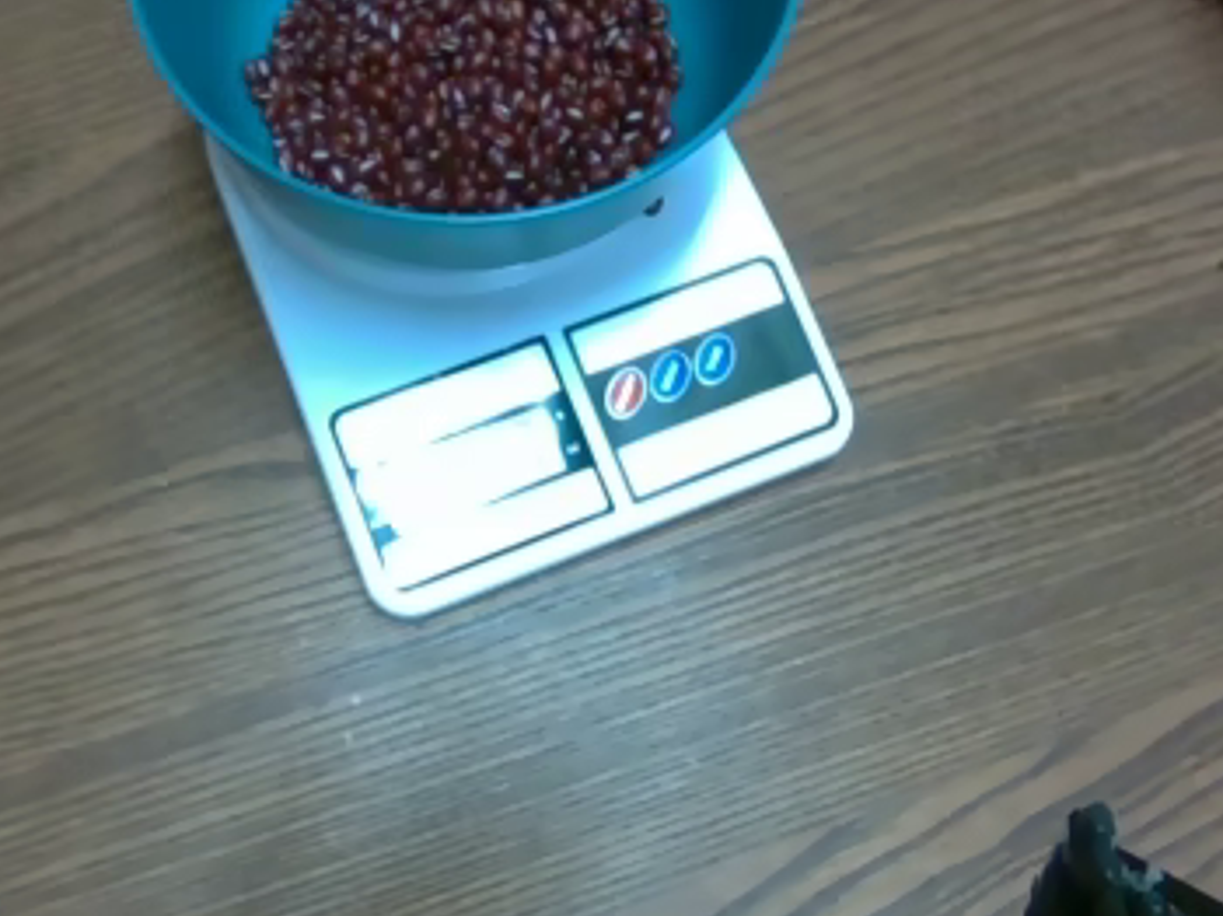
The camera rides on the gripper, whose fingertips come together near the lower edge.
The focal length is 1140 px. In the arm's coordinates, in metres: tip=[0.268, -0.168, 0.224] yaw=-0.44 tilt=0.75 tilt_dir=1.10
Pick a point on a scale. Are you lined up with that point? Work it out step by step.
Scale: pixel (553, 400)
Where the gripper would land if lowered vertically: (474, 848)
Error right in the picture ~ 0.020 m
Error up in the picture ~ 0.124 m
Picture right, in the arm's axes = (cos(yaw), sin(yaw)) = (cos(-0.44), sin(-0.44)) = (0.905, -0.426)
Picture up, in the arm's axes = (-sin(yaw), cos(yaw)) = (0.426, 0.905)
Move = error right * picture right + error up * picture up = 0.020 * (0.905, -0.426) + 0.124 * (0.426, 0.905) = (0.071, 0.104) m
Goal = tip + move = (0.268, -0.168) + (0.071, 0.104) = (0.339, -0.064) m
Distance to move = sqrt(0.071**2 + 0.104**2) = 0.126 m
Lined up (within 0.02 m)? 0.126 >= 0.02, so no
